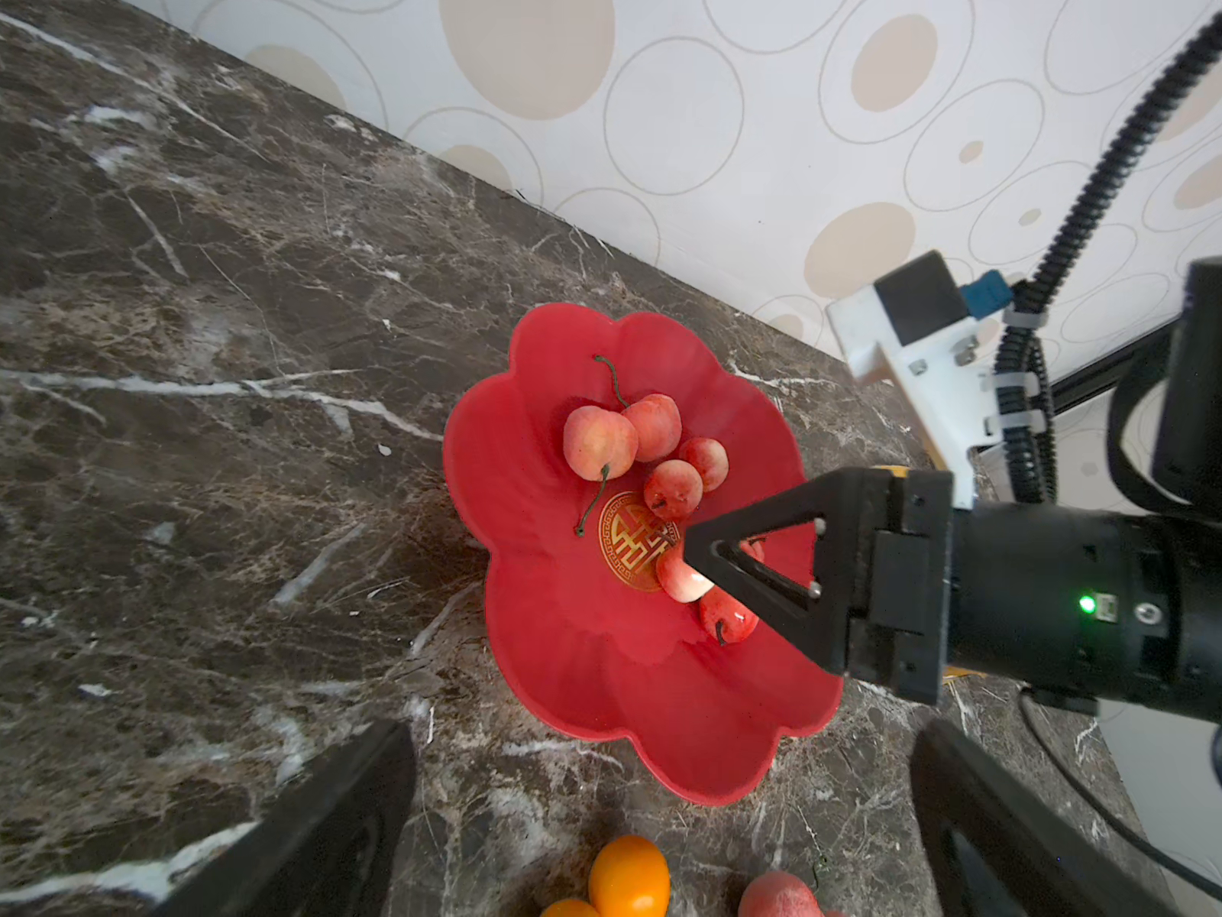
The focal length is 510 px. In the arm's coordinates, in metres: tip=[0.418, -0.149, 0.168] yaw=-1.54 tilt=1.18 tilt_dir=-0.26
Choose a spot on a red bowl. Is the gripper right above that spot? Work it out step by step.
Red bowl: at (614, 666)
Going straight down, the gripper lands at: (431, 804)
Gap right in the picture ~ 0.071 m
Gap up in the picture ~ 0.056 m
Picture right, in the arm's axes = (cos(yaw), sin(yaw)) = (cos(-1.54), sin(-1.54)) = (0.031, -1.000)
Picture up, in the arm's axes = (-sin(yaw), cos(yaw)) = (1.000, 0.031)
Move = gap right * picture right + gap up * picture up = 0.071 * (0.031, -1.000) + 0.056 * (1.000, 0.031) = (0.058, -0.069) m
Target = tip + move = (0.418, -0.149) + (0.058, -0.069) = (0.476, -0.218) m
Length of the move = sqrt(0.058**2 + (-0.069)**2) = 0.090 m
Lined up (within 0.02 m)? 0.090 >= 0.02, so no
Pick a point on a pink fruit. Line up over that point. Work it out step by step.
Pink fruit: at (599, 444)
Going straight down, the gripper lands at: (431, 804)
Gap right in the picture ~ 0.039 m
Gap up in the picture ~ 0.154 m
Picture right, in the arm's axes = (cos(yaw), sin(yaw)) = (cos(-1.54), sin(-1.54)) = (0.031, -1.000)
Picture up, in the arm's axes = (-sin(yaw), cos(yaw)) = (1.000, 0.031)
Move = gap right * picture right + gap up * picture up = 0.039 * (0.031, -1.000) + 0.154 * (1.000, 0.031) = (0.155, -0.034) m
Target = tip + move = (0.418, -0.149) + (0.155, -0.034) = (0.573, -0.183) m
Length of the move = sqrt(0.155**2 + (-0.034)**2) = 0.159 m
Lined up already (within 0.02 m)? 0.159 >= 0.02, so no
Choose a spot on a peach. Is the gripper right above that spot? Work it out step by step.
Peach: at (675, 485)
Going straight down, the gripper lands at: (431, 804)
Gap right in the picture ~ 0.095 m
Gap up in the picture ~ 0.153 m
Picture right, in the arm's axes = (cos(yaw), sin(yaw)) = (cos(-1.54), sin(-1.54)) = (0.031, -1.000)
Picture up, in the arm's axes = (-sin(yaw), cos(yaw)) = (1.000, 0.031)
Move = gap right * picture right + gap up * picture up = 0.095 * (0.031, -1.000) + 0.153 * (1.000, 0.031) = (0.156, -0.090) m
Target = tip + move = (0.418, -0.149) + (0.156, -0.090) = (0.574, -0.239) m
Length of the move = sqrt(0.156**2 + (-0.090)**2) = 0.180 m
Lined up (within 0.02 m)? 0.180 >= 0.02, so no
